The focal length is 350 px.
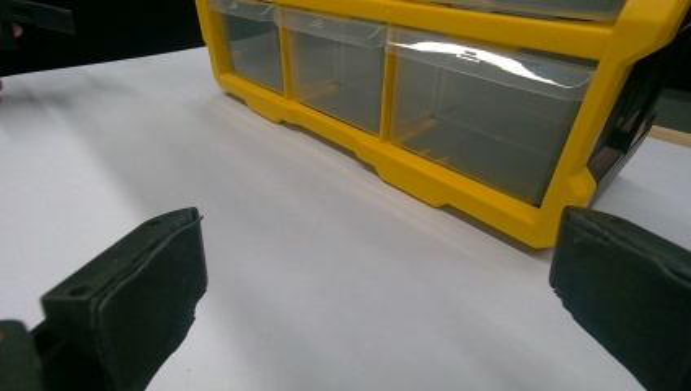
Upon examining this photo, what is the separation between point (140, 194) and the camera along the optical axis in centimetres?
25.2

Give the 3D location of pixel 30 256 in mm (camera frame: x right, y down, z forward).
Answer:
(-181, 35, 203)

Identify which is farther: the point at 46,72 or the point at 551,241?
the point at 46,72

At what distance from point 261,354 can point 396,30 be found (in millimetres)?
191

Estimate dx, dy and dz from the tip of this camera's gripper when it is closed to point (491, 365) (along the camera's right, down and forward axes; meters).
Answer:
(0.054, 0.065, 0.039)

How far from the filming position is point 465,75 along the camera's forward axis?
200 mm

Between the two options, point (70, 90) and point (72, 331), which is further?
point (70, 90)

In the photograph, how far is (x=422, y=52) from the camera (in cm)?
20.0

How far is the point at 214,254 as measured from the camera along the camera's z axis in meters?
0.204

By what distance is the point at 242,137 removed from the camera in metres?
0.327

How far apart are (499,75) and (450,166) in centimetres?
7.4

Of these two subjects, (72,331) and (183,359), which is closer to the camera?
(72,331)

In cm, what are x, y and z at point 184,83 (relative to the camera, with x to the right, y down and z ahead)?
(-20.0, -14.2, 44.4)

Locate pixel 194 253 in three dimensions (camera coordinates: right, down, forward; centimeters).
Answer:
(-3.6, 1.4, 8.5)

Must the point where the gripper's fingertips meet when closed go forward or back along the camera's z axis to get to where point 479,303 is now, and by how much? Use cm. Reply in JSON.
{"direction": "forward", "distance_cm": 6.5}

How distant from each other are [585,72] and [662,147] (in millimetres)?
255

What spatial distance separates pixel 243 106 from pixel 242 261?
23.6 centimetres

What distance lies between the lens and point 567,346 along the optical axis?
0.159 metres

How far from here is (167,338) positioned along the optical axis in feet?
0.244

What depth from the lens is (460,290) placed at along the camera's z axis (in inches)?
7.24

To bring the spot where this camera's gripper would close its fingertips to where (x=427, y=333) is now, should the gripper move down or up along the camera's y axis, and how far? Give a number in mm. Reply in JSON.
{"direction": "down", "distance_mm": 55}

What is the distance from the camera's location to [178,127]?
34.2 centimetres

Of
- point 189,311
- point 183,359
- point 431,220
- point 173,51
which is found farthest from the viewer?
point 173,51

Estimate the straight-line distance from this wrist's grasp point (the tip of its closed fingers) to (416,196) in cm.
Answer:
14.2

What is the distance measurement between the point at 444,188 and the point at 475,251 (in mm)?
45

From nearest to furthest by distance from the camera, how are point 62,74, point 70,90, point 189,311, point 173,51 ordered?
1. point 189,311
2. point 70,90
3. point 62,74
4. point 173,51

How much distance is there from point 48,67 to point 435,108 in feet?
1.894
